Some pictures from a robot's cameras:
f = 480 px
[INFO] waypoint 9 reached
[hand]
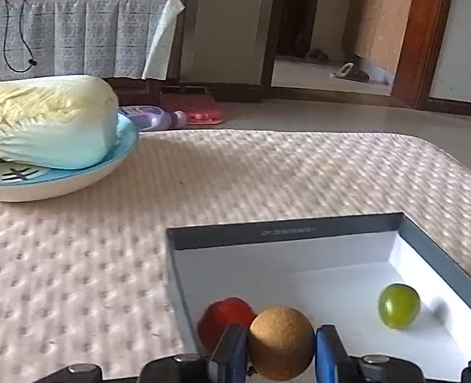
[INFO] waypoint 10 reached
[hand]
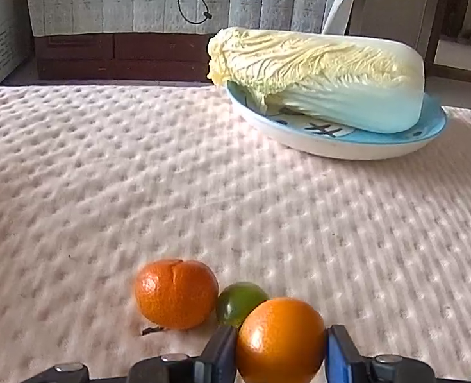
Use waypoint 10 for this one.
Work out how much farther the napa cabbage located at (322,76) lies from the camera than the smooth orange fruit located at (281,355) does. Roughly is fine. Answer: around 10 inches
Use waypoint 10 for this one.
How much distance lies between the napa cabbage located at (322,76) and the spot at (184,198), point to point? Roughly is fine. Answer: around 6 inches
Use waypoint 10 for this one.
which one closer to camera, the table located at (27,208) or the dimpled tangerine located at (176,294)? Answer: the dimpled tangerine
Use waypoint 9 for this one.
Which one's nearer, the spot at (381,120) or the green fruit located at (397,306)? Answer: the green fruit located at (397,306)
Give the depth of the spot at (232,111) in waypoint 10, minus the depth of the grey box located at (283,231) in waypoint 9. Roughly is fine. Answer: 5 inches
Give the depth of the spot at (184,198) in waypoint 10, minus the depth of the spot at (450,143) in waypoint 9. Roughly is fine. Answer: -74 inches
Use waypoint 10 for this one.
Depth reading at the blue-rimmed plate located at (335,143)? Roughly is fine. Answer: around 14 inches
